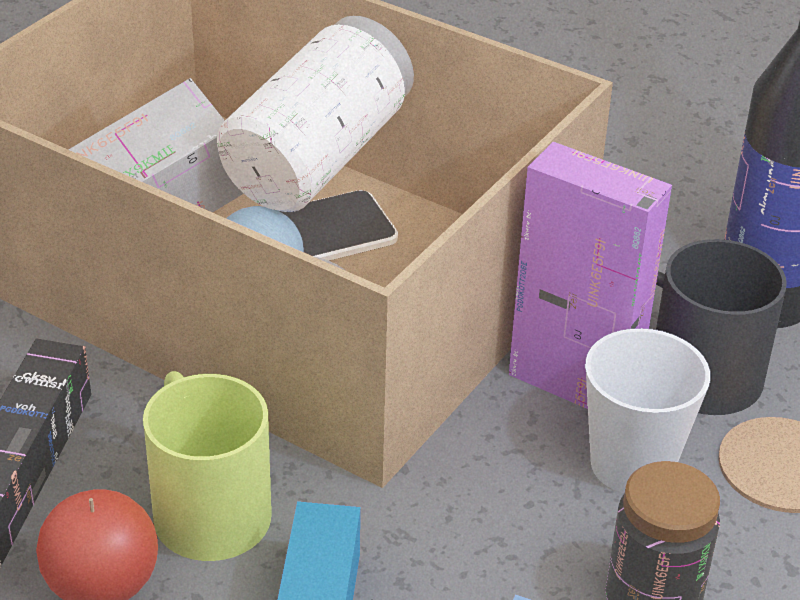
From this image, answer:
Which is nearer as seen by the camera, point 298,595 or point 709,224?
point 298,595

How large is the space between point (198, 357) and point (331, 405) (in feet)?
0.379

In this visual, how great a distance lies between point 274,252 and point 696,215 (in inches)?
18.06

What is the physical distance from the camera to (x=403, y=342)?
1.068 metres

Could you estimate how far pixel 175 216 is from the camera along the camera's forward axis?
43.15 inches

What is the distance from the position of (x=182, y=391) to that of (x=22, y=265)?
22.5 cm

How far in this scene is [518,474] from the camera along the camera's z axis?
1143 millimetres

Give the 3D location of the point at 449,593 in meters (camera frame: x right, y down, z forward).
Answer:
(0.032, 0.188, 1.060)

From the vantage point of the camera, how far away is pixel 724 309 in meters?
1.233

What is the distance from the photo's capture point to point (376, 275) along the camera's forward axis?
130.2cm

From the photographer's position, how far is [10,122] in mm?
1270

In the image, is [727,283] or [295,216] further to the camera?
[295,216]

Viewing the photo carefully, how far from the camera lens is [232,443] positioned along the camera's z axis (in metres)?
1.110

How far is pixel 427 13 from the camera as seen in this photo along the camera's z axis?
1621 mm

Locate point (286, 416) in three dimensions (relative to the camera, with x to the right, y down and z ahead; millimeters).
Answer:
(-79, 81, 1147)

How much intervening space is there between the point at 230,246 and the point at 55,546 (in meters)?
0.222
